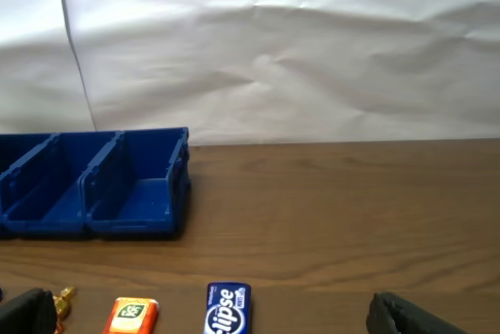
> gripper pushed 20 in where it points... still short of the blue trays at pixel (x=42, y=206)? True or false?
false
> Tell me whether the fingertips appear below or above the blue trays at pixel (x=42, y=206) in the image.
below
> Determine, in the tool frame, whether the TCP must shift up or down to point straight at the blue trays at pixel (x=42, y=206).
down
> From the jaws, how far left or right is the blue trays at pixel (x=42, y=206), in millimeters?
left by 231
